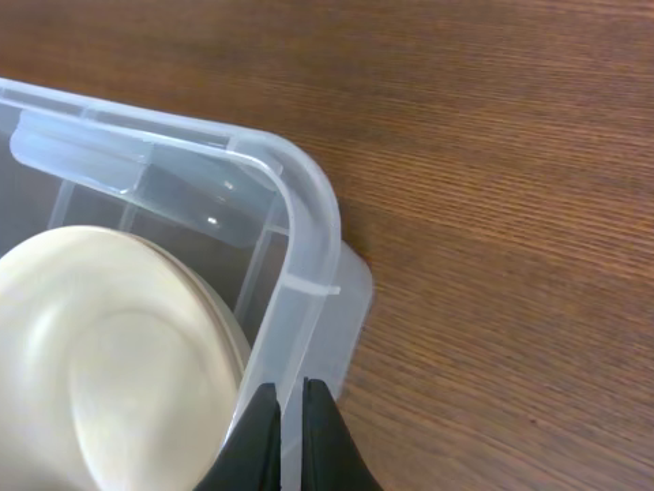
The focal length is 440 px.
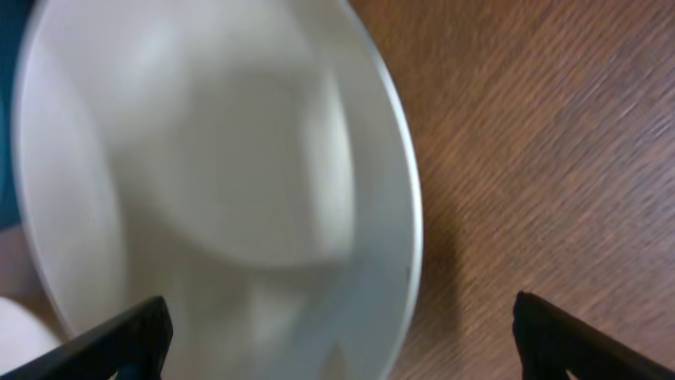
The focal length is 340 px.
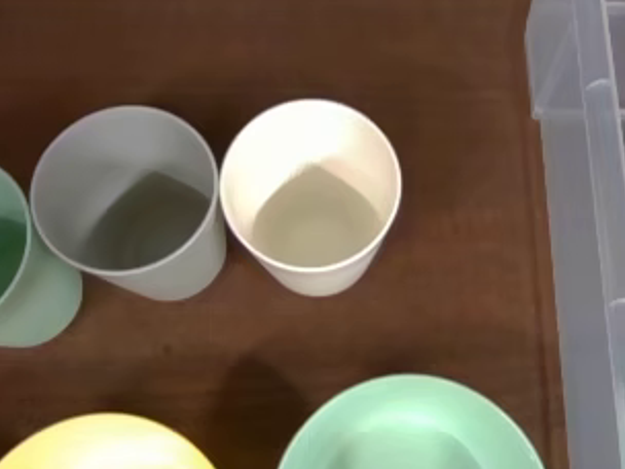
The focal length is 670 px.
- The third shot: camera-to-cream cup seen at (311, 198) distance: 14.2 inches
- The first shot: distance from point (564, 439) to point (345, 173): 6.3 inches
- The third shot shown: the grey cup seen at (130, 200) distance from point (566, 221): 8.5 inches
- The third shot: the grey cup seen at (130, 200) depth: 13.9 inches
